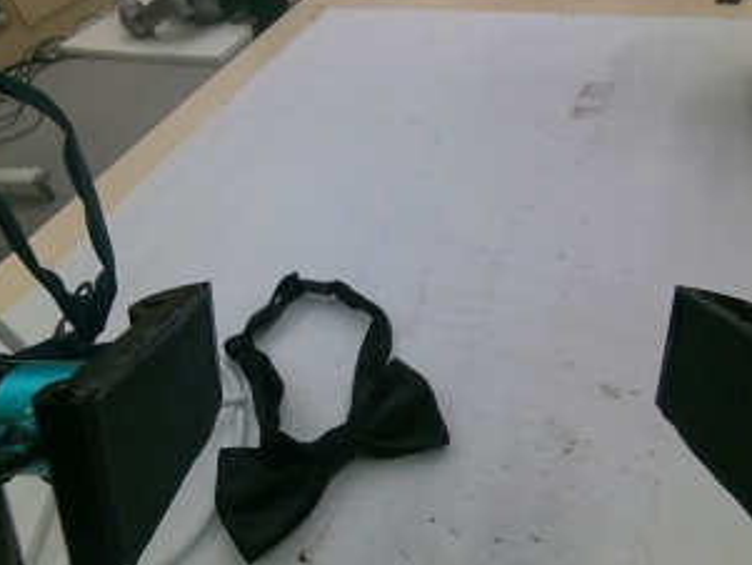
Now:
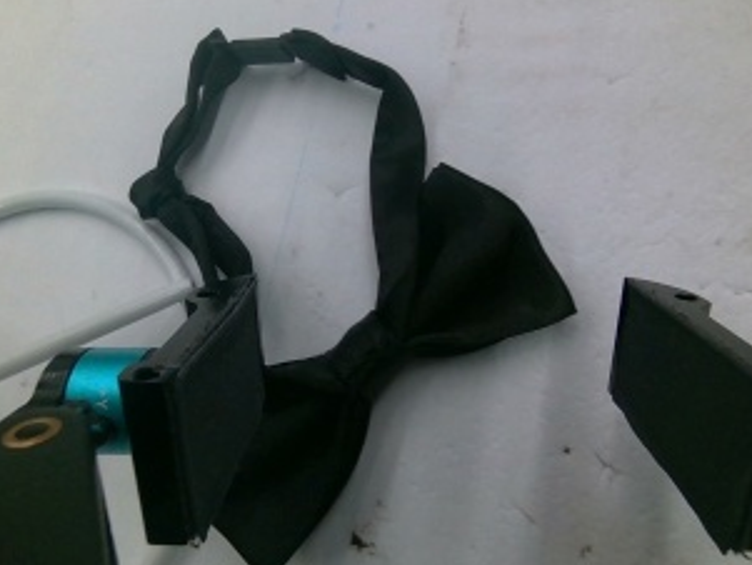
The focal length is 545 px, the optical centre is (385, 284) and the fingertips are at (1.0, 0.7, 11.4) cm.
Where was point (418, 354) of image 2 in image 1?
[362, 450]
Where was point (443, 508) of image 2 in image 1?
[357, 544]
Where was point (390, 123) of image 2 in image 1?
[374, 334]
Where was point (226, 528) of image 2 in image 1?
[230, 526]
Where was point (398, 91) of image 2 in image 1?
[382, 320]
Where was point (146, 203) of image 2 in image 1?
[232, 350]
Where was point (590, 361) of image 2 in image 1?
[456, 473]
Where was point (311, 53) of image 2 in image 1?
[341, 293]
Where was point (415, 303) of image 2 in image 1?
[364, 422]
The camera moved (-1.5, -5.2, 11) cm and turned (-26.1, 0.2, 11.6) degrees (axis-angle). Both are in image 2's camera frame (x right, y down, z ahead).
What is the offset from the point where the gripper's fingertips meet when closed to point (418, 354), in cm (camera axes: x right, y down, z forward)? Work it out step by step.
In image 1: (362, 450)
Lens distortion: small
Corrected for the turn = (362, 450) rotated by (26.1, -0.2, -11.6) degrees = (369, 199)
Disparity in y = 199 - 354 = -155 px
Pixels from centre = 199 - 284 = -85 px
Depth = (focal length × move down - pixels from centre × move ahead) / disparity = (545 × (-5.2) - (-85) × 11) / (-155) = (-2834 - (-935)) / (-155) = -1899 / (-155) = 12.3 cm
Right of the camera = (x - centre x) × depth / focal length = (418 - 385) × 12.3 / 545 = 0.7 cm
Down from the camera = (y - centre y) × depth / focal length = (354 - 284) × 12.3 / 545 = 1.6 cm
From the fingertips = (right, down, depth) - fingertips = (0.7, 1.6, 12.3) - (1.0, 0.7, 11.4) = (-0.3, 0.9, 0.9) cm
Between the fingers? maybe
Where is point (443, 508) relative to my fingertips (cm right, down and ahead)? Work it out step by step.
In image 1: (357, 544)
Lens distortion: small
Corrected for the turn = (357, 544) rotated by (26.1, -0.2, -11.6) degrees = (382, 280)
Disparity in y = 280 - 508 = -228 px
Pixels from centre = 280 - 284 = -4 px
Depth = (focal length × move down - pixels from centre × move ahead) / disparity = (545 × (-5.2) - (-4) × 11) / (-228) = (-2834 - (-44)) / (-228) = -2790 / (-228) = 12.2 cm
Right of the camera = (x - centre x) × depth / focal length = (443 - 385) × 12.2 / 545 = 1.3 cm
Down from the camera = (y - centre y) × depth / focal length = (508 - 284) × 12.2 / 545 = 5.0 cm
From the fingertips = (right, down, depth) - fingertips = (1.3, 5.0, 12.2) - (1.0, 0.7, 11.4) = (0.3, 4.3, 0.8) cm
Between the fingers? no
